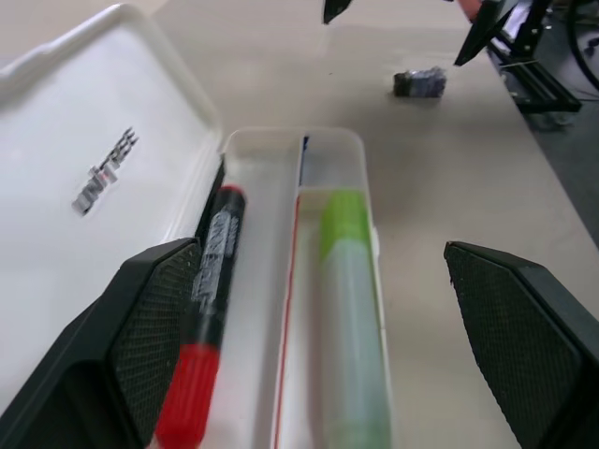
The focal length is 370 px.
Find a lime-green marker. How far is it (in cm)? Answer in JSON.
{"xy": [354, 392], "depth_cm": 12.7}
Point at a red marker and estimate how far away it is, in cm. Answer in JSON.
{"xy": [183, 416], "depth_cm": 12.1}
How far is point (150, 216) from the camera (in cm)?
16.8
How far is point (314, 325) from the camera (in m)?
0.16
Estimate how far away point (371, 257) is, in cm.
16.6
